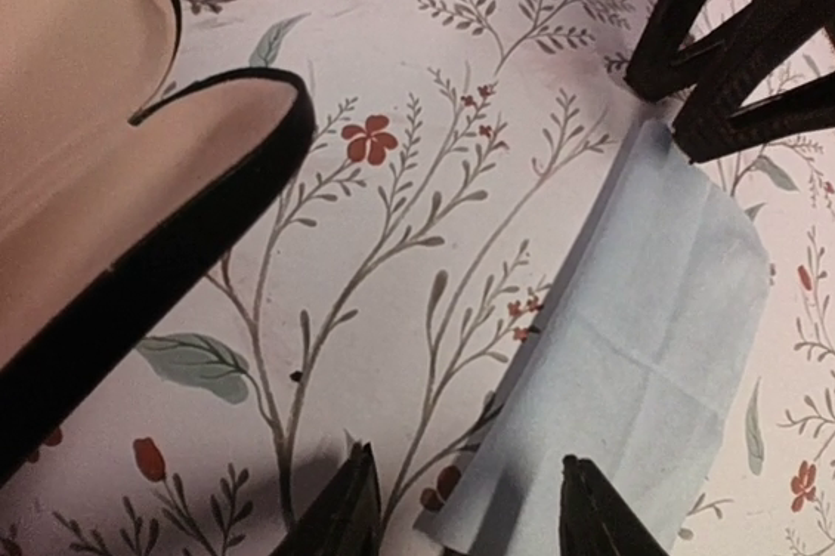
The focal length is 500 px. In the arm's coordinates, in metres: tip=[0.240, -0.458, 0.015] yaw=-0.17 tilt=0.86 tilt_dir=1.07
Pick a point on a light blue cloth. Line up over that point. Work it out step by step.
Light blue cloth: pixel (628, 382)
Where the gripper would land: (453, 475)
Offset right in the picture ≈ 0.048 m
Offset up in the picture ≈ 0.021 m
Picture right, in the arm's axes = (cos(yaw), sin(yaw)) = (cos(-0.17), sin(-0.17)) = (0.986, -0.169)
Picture up, in the arm's axes = (-sin(yaw), cos(yaw)) = (0.169, 0.986)
Move = offset right × picture right + offset up × picture up = 0.048 × (0.986, -0.169) + 0.021 × (0.169, 0.986) = (0.051, 0.013) m
Target = tip + move = (0.240, -0.458) + (0.051, 0.013) = (0.291, -0.445) m
Distance to move = √(0.051² + 0.013²) = 0.053 m
Lined up to begin with (within 0.02 m)? 0.053 ≥ 0.02, so no
